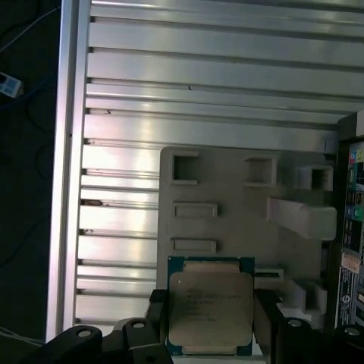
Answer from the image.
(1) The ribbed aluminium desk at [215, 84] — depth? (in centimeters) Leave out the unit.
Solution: 39.4
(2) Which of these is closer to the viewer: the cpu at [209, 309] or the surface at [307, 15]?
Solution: cpu at [209, 309]
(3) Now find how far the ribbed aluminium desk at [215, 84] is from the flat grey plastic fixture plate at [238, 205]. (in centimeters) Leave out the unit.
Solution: 16.1
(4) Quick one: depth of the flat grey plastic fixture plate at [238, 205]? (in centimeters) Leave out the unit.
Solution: 38.9
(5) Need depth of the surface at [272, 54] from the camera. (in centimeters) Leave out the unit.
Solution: 39.2
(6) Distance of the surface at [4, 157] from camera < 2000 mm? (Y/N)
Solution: Y
